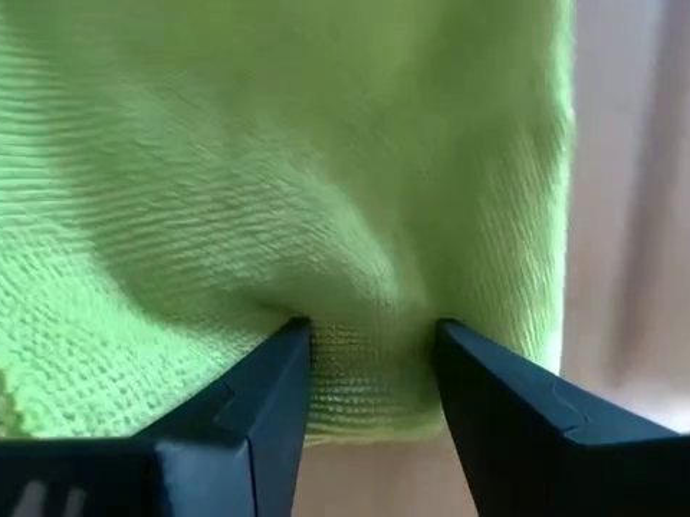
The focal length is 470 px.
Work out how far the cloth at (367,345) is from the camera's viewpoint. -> ~10.4 cm.
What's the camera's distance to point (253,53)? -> ~10.1 cm.
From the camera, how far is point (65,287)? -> ~9.1 cm.
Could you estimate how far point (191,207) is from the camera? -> ~9.7 cm.
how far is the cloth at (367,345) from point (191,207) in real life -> ~4.8 cm.
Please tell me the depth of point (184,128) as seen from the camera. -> ~9.7 cm.
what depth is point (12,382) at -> ~8.4 cm.
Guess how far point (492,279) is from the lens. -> ~10.5 cm.
